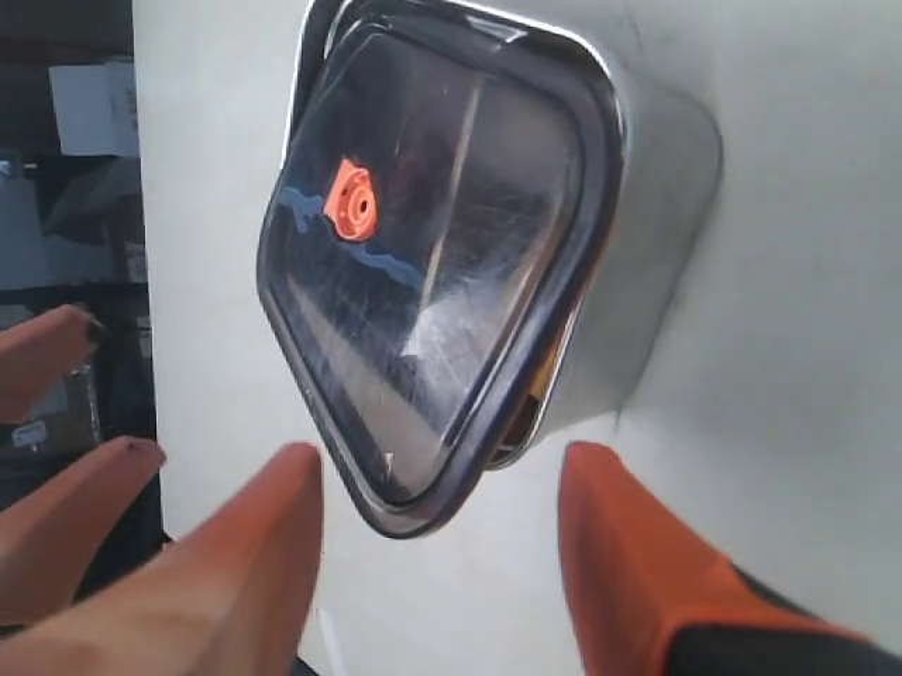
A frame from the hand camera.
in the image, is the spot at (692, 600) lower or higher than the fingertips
lower

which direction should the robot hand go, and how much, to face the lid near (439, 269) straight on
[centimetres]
left 0.1 centimeters / up 0.4 centimeters

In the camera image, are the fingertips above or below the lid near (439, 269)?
below

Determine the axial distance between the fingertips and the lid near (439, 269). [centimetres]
approximately 11.8 centimeters

